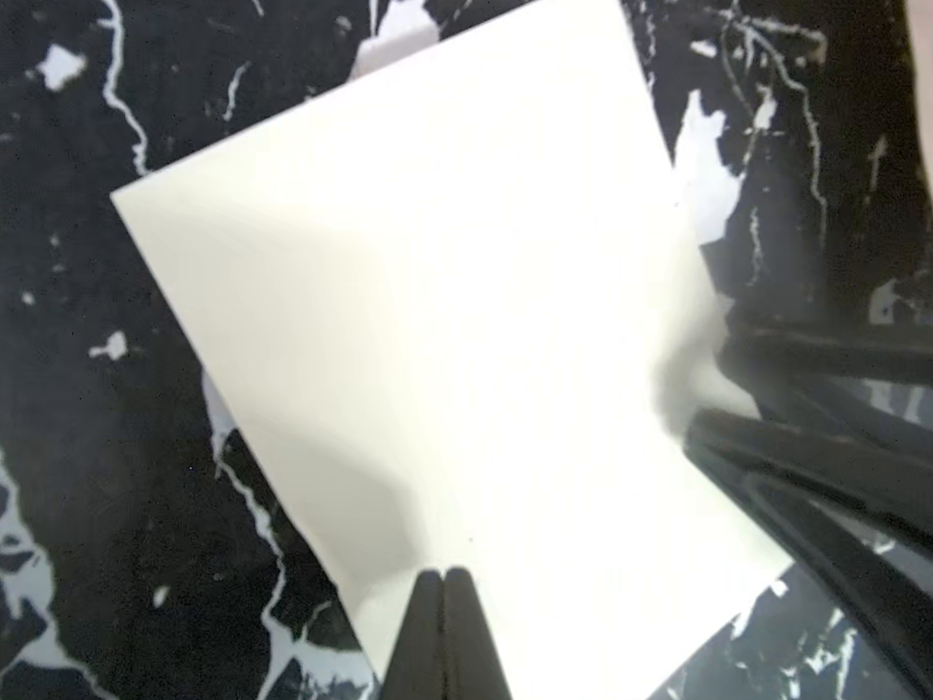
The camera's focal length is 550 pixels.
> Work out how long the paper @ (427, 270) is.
About 14.4 cm.
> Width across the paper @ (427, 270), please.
About 10.2 cm.
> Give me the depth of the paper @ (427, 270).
About 10.5 cm.
